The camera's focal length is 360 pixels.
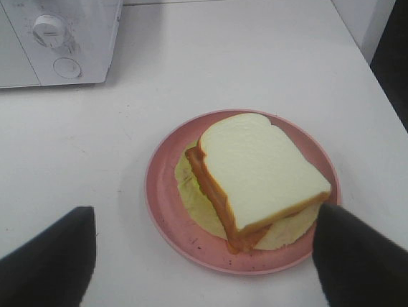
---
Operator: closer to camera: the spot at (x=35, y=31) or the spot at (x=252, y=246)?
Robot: Pretty sure it's the spot at (x=252, y=246).
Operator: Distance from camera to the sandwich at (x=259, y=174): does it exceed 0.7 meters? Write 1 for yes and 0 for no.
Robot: 0
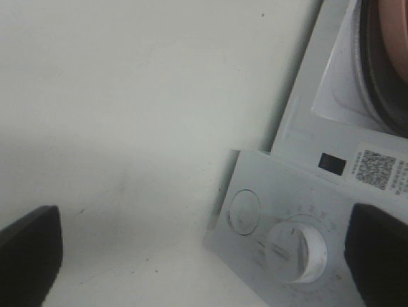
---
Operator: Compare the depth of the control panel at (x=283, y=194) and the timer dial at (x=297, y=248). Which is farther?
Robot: I'd go with the control panel.
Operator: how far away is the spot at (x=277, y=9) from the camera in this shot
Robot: The depth is 0.307 meters.
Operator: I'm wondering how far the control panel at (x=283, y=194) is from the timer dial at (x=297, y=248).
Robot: roughly 0.047 meters
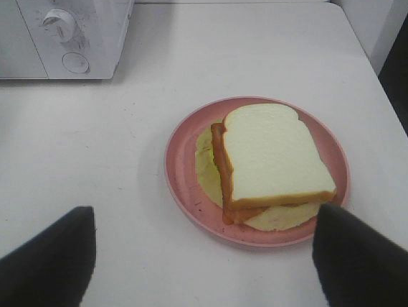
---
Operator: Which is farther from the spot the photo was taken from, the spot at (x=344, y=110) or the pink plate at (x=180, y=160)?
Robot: The spot at (x=344, y=110), I'd say.
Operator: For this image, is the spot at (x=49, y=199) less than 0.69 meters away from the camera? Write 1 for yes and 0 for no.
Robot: 1
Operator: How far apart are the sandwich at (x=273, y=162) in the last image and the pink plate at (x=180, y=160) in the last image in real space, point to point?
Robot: Around 0.116 meters, point to point.
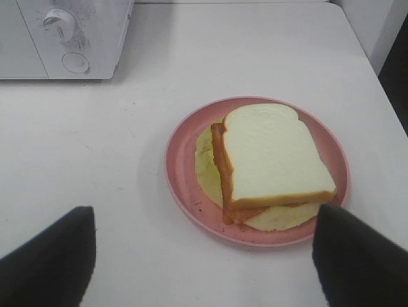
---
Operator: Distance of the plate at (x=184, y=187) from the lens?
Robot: About 0.411 meters from the camera.
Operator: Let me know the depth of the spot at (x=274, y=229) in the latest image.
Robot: 0.376 meters from the camera.
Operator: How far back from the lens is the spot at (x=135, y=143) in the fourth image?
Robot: Roughly 0.463 meters from the viewpoint.
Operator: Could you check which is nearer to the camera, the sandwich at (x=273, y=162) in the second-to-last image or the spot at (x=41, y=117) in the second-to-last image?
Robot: The sandwich at (x=273, y=162) in the second-to-last image is closer.
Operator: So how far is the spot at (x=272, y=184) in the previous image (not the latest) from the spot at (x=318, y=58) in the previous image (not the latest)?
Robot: The distance is about 0.307 meters.
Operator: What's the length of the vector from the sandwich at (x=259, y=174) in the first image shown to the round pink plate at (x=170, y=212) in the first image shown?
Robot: That's roughly 0.106 meters.
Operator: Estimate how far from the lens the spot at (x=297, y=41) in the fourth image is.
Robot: The depth is 0.609 meters.
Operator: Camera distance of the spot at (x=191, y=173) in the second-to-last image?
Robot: It's roughly 0.423 meters from the lens.
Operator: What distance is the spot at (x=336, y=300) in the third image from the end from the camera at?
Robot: About 0.215 meters.
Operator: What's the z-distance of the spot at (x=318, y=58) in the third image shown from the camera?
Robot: Maybe 0.577 meters.
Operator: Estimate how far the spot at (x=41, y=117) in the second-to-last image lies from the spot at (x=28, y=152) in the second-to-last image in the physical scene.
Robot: approx 0.061 meters
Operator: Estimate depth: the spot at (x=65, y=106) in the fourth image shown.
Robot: 0.507 meters from the camera.
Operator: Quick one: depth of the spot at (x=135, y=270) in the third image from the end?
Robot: The camera is 0.308 meters from the spot at (x=135, y=270) in the third image from the end.
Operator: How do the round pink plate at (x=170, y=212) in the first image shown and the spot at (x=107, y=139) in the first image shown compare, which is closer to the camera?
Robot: The round pink plate at (x=170, y=212) in the first image shown.
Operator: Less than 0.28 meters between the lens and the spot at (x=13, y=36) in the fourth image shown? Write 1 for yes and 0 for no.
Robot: 0
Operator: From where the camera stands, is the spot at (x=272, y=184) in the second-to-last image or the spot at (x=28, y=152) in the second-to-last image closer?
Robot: Should be the spot at (x=272, y=184) in the second-to-last image.
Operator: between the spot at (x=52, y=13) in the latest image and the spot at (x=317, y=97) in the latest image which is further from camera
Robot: The farther one is the spot at (x=317, y=97) in the latest image.
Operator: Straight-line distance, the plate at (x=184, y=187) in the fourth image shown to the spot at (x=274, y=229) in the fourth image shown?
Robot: Roughly 0.108 meters.
